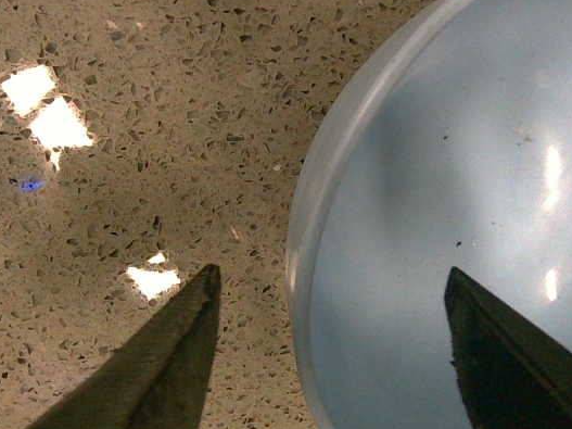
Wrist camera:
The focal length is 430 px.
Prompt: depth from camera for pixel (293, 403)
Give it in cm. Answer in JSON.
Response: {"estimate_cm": 15.4}

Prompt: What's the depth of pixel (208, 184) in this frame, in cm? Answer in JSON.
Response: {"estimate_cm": 12.2}

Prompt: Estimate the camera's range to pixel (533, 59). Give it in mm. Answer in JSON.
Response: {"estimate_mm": 116}

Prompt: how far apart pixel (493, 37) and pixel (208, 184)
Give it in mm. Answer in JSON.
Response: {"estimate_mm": 84}

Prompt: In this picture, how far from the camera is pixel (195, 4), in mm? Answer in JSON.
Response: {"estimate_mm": 108}

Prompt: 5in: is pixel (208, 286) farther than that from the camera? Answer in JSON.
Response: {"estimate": false}

